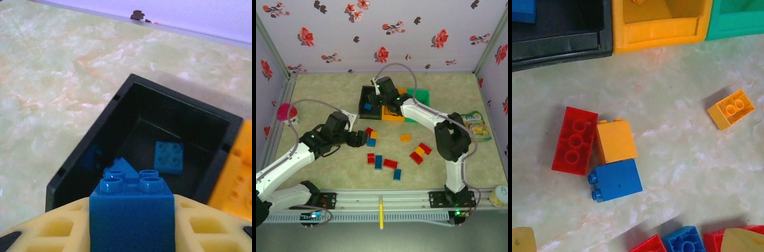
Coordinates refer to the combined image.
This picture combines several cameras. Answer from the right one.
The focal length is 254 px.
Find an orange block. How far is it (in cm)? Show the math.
Pixel: (616, 141)
Opposite edges: (611, 121), (619, 160)
Apparent size = √((619 − 611)² + (160 − 121)²) = 40 px
Real size ≈ 3.9 cm
Distance = focal length × real size ÷ apparent size = 254 × 3.9 ÷ 40 = 24.8 cm
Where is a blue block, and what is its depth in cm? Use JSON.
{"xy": [616, 179], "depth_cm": 23.2}
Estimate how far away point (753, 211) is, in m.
0.296
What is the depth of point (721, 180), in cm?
29.6
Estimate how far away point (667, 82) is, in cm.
31.3
